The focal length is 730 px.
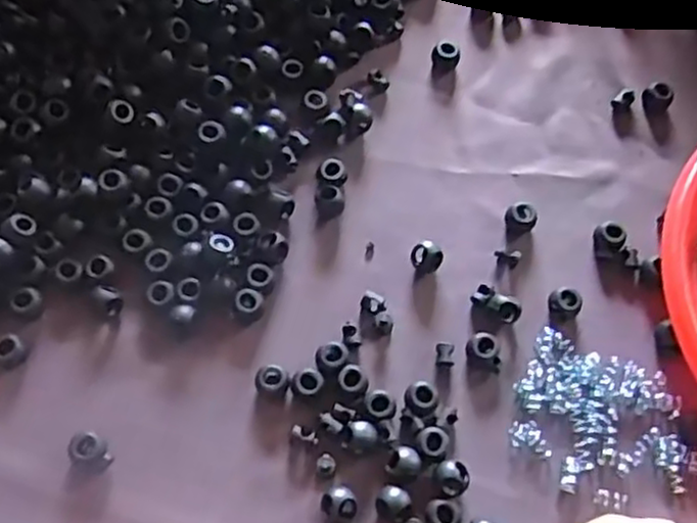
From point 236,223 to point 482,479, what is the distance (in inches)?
6.53

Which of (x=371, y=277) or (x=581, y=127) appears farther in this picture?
(x=581, y=127)

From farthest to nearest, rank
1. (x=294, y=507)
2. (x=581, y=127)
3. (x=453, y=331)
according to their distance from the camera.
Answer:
(x=581, y=127)
(x=453, y=331)
(x=294, y=507)

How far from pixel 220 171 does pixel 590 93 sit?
0.677 feet

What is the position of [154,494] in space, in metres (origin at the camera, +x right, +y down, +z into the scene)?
(-0.083, 0.100, 0.313)

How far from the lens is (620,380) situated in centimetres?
34.1

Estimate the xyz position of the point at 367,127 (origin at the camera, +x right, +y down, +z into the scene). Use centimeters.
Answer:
(1.0, -7.0, 38.1)

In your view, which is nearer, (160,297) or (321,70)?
(160,297)

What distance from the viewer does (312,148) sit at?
0.377 m

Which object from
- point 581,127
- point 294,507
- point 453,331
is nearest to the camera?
point 294,507

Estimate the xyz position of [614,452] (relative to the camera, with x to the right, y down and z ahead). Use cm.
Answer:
(12.0, 8.6, 32.9)

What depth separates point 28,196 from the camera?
13.37 inches

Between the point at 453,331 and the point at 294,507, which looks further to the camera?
the point at 453,331

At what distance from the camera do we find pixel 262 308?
346 mm

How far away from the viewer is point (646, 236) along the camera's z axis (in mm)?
365

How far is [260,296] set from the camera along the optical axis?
1.115 feet

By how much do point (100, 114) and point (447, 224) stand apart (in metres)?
0.180

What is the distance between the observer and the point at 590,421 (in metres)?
0.333

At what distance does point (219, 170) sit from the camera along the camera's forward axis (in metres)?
0.359

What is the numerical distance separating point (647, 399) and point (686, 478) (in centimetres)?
3.7

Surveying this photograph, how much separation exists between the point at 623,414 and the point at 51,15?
1.110ft

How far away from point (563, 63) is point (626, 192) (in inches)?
3.27

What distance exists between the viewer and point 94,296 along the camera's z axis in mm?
331
